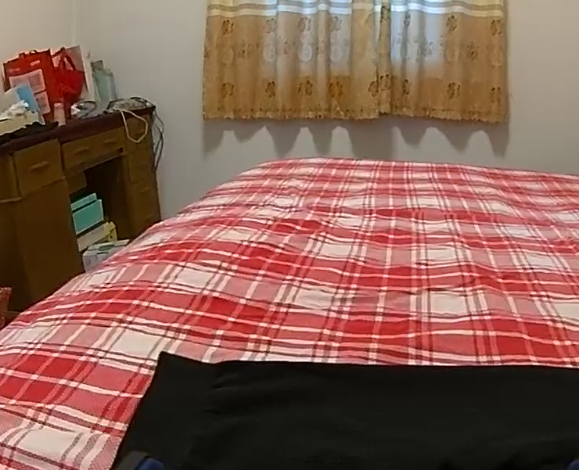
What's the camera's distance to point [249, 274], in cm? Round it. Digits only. 63
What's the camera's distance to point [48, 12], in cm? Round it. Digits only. 223
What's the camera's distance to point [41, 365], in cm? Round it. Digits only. 42
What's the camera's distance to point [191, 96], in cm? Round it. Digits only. 246
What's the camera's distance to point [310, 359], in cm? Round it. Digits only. 45
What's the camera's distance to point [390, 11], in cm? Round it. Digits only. 209
